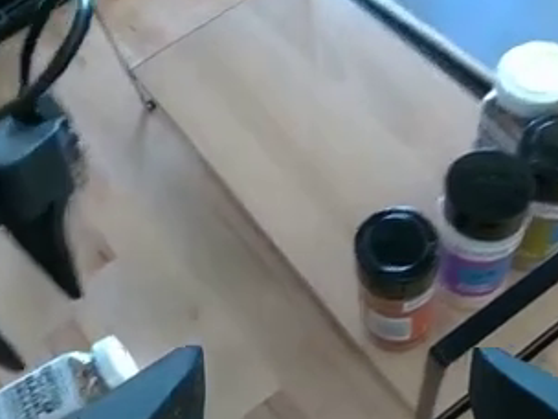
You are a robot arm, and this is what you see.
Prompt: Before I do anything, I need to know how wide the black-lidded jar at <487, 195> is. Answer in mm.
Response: 41 mm.

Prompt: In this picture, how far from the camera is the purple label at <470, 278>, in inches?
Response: 13.7 in.

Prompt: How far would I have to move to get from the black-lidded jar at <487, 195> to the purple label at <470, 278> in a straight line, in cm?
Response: 6.5 cm.

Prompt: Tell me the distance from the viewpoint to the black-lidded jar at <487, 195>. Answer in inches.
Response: 11.8 in.

